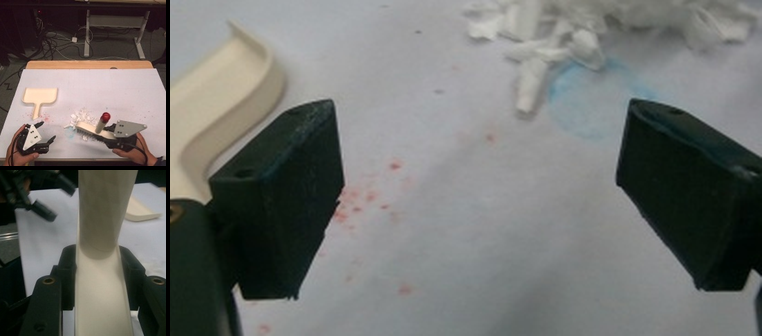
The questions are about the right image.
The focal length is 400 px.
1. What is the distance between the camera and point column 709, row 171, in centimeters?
roughly 6.2 centimeters
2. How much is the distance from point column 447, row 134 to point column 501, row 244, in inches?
roughly 2.4 inches
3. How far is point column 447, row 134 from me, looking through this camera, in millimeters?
roughly 190 millimeters
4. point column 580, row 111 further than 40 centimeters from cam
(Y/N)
N
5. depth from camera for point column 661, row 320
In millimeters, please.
roughly 129 millimeters
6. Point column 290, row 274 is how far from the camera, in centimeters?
roughly 8.2 centimeters
